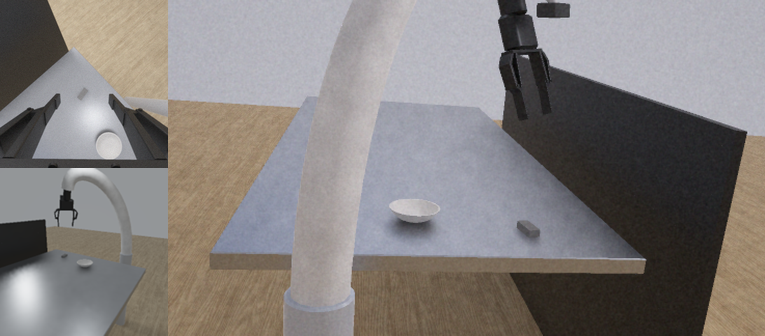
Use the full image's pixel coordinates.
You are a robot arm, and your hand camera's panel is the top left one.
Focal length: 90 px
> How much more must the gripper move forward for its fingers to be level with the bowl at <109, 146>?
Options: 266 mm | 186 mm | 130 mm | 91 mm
130 mm
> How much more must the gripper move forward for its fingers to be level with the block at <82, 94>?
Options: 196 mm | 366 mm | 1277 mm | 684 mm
196 mm
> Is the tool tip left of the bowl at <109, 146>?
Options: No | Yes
Yes
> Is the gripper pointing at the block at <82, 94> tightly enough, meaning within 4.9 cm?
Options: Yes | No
No
